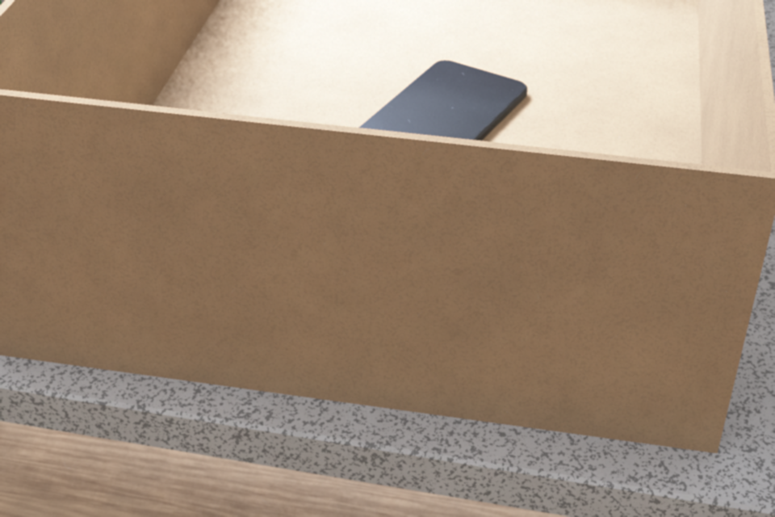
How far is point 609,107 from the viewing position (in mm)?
929

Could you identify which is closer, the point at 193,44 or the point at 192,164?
the point at 192,164

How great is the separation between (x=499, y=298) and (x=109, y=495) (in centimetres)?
110.3

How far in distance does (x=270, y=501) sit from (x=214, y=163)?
106.3 centimetres

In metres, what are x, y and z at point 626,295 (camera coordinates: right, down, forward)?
(0.114, 0.018, 0.609)

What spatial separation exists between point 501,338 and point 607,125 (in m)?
0.317

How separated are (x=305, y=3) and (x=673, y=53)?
0.301 m

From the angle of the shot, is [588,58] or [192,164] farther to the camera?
[588,58]

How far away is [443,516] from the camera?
5.222ft

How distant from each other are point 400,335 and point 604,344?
10.3 cm

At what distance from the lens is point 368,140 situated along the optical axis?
0.583 metres

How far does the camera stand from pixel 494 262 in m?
0.612

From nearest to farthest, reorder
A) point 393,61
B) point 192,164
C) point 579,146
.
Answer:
point 192,164
point 579,146
point 393,61

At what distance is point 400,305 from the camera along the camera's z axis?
2.095 feet

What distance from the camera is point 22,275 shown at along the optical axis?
673mm

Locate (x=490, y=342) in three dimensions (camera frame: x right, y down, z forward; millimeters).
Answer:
(52, 42, 643)

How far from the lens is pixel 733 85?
0.742 m

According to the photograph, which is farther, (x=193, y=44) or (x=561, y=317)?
(x=193, y=44)

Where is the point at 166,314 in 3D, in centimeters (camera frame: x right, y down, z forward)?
(-11.6, 2.9, 67.1)

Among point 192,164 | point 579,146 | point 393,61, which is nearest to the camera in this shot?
point 192,164

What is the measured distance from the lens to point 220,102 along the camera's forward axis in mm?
927

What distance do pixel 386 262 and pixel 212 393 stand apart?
0.443 ft

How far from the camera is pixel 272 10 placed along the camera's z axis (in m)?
1.045
